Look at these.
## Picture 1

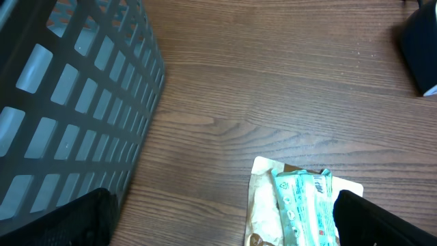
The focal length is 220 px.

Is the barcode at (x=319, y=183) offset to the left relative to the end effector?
No.

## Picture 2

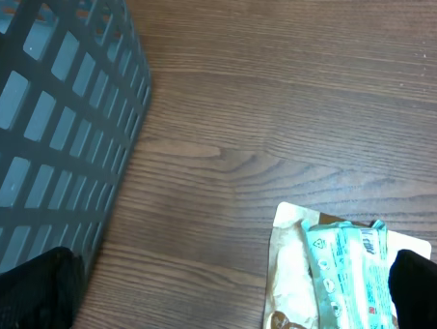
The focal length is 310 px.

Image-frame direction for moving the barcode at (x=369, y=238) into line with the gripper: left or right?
Left.

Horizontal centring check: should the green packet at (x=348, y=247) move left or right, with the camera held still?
Left.

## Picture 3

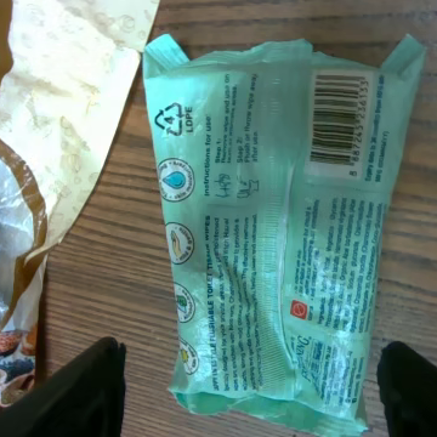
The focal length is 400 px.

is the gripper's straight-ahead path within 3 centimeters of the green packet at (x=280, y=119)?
No.

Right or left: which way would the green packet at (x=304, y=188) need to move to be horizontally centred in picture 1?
Left.

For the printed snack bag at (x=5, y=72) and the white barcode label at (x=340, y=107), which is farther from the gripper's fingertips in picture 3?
The printed snack bag.

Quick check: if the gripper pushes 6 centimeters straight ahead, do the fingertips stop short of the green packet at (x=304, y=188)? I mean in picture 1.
Yes.

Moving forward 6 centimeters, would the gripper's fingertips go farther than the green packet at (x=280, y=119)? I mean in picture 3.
Yes.

